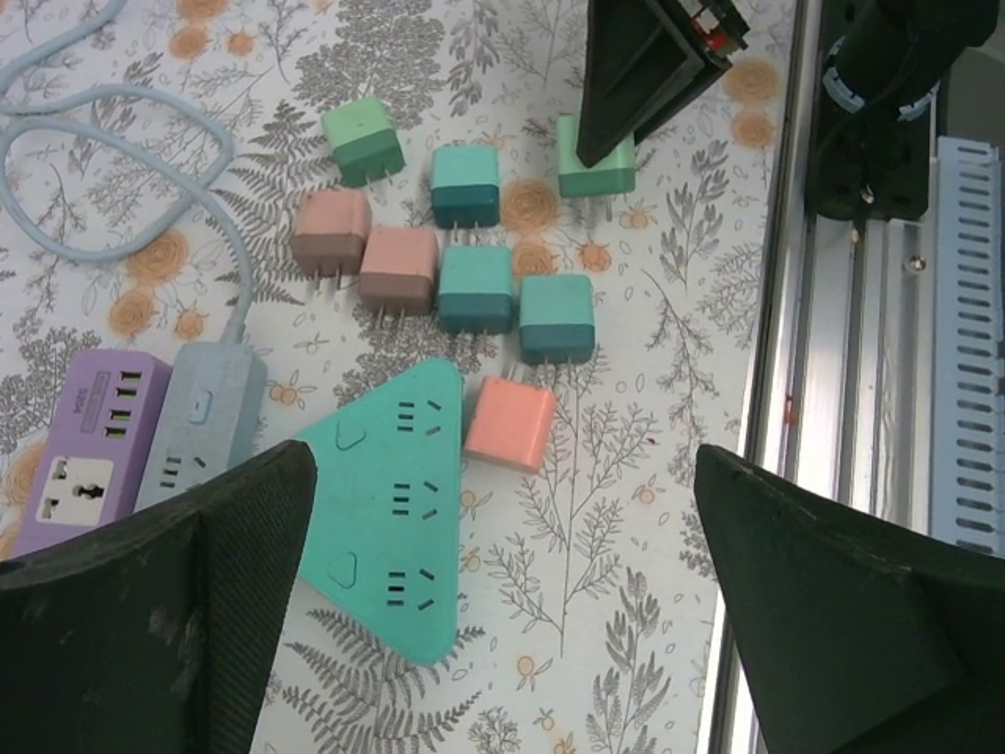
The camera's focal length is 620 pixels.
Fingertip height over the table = 191 mm.
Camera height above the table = 339 mm.
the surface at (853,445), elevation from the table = 0 mm.
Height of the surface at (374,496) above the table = 36 mm.
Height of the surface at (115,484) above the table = 31 mm.
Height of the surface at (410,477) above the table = 33 mm.
